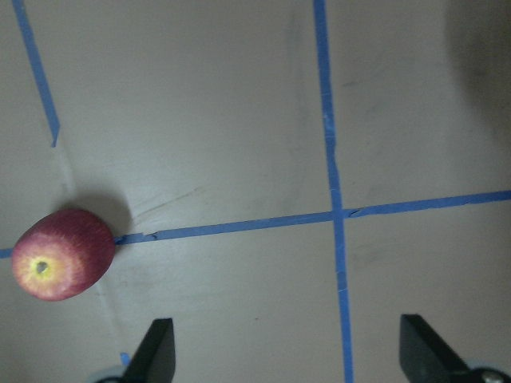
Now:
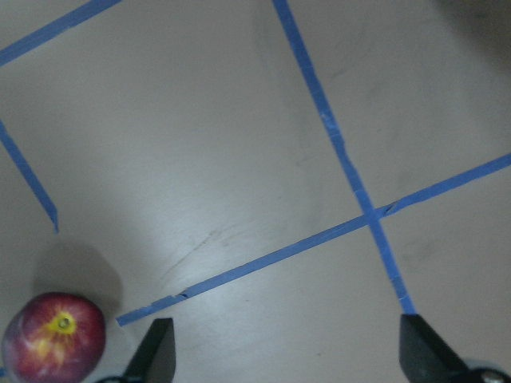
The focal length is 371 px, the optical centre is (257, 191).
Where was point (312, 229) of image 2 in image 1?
[285, 211]
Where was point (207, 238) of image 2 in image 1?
[191, 193]
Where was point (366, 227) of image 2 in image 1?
[331, 222]
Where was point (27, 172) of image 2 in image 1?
[41, 83]
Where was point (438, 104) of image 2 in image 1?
[422, 137]
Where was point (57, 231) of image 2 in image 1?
[53, 146]
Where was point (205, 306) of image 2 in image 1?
[170, 251]
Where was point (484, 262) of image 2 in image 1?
[416, 279]
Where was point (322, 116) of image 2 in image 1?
[324, 117]
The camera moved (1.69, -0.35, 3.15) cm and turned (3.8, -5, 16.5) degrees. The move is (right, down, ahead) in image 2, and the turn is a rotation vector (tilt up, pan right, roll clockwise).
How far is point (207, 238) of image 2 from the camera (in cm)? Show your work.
Same point in image 1: (191, 193)
Lens distortion: small
With the camera's turn undone = (191, 193) rotated by (-3.8, 5, -16.5) degrees = (230, 231)
Shift in x = 230 - 207 = 23 px
Pixels from centre = 230 - 257 = -27 px
Depth = (focal length × move right - pixels from centre × move ahead) / shift = (371 × 1.69 - (-27) × 3.15) / 23 = (626.99 - (-85.05)) / 23 = 712.04 / 23 = 31.0 cm
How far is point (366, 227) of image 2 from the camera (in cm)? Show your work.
Same point in image 1: (331, 222)
Lens distortion: small
With the camera's turn undone = (331, 222) rotated by (-3.8, 5, -16.5) degrees = (375, 220)
Shift in x = 375 - 366 = 9 px, too small to triangulate
Estimated depth ≈ 31.3 cm
